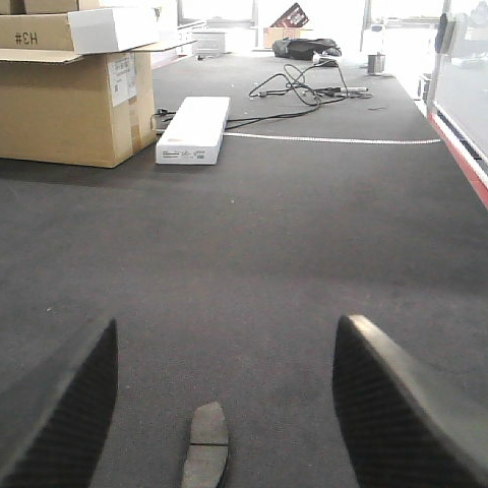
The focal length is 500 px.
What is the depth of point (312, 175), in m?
1.080
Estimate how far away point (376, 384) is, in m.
0.094
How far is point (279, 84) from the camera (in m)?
2.161
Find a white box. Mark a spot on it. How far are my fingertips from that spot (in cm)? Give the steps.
Where the fingertips would meet: pixel (226, 353), depth ≈ 12.0 cm
White box: pixel (190, 141), depth ≈ 115.3 cm
Ahead = object depth - fingertip depth = 115.3 - 12.0 = 103.3 cm
Right of the fingertips ≈ -8.2 cm
Down from the fingertips ≈ -22.9 cm
Straight-line distance = √(ahead² + right² + down²) = √(103.3² + (-8.2)² + (-22.9)²) = 106.1 cm
